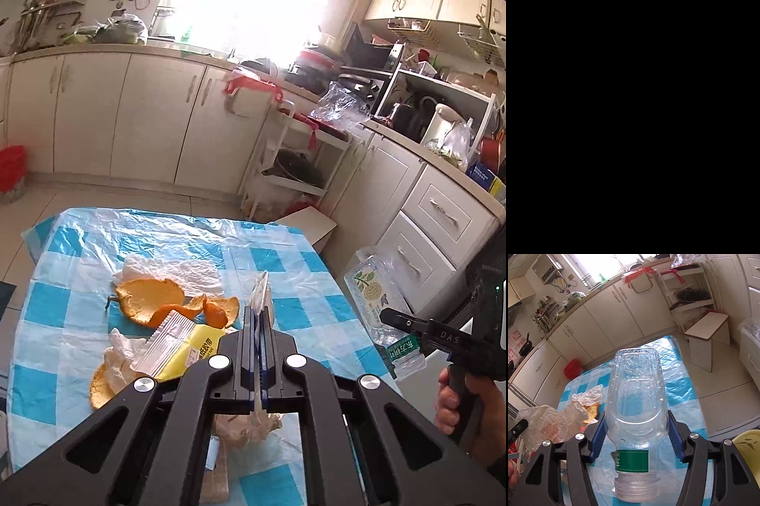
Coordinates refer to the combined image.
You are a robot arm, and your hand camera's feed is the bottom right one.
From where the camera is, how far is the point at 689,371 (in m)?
0.758

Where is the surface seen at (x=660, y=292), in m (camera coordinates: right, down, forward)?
(0.236, -0.789, 0.845)

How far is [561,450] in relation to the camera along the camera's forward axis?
6.1 centimetres

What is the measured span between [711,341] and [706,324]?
14.4cm

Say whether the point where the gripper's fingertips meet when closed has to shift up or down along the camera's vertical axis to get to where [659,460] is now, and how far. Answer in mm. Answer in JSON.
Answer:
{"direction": "down", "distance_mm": 84}

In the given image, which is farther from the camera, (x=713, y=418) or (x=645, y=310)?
(x=645, y=310)

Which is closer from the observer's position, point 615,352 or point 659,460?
point 659,460

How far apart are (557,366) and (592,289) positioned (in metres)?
1.157

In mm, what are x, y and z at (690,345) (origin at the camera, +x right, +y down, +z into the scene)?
(361, -222, 681)

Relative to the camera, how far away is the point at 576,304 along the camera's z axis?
3.108 feet

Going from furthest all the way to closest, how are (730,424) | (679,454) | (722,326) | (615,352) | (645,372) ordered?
(615,352)
(722,326)
(730,424)
(645,372)
(679,454)

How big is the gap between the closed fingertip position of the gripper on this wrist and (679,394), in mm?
120

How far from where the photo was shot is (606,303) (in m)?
0.963

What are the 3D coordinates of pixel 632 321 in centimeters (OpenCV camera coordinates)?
(-2.3, -58.5, 110.2)

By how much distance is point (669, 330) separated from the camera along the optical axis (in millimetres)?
1132

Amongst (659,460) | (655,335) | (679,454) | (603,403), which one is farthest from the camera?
(655,335)

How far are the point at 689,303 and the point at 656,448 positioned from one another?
0.960 m

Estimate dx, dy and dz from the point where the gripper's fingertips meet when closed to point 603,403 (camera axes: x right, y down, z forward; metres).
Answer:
(-0.086, 0.020, 0.181)

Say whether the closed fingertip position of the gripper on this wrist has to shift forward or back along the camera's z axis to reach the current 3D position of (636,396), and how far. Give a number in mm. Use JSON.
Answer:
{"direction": "back", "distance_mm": 22}

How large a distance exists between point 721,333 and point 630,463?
100.2cm

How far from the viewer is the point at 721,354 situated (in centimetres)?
68.7

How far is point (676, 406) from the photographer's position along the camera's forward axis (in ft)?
0.662

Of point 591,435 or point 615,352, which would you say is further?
point 615,352

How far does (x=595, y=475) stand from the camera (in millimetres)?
176

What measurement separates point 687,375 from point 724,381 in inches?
21.61

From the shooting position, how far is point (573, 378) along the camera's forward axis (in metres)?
1.418

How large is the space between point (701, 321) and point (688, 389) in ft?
2.175
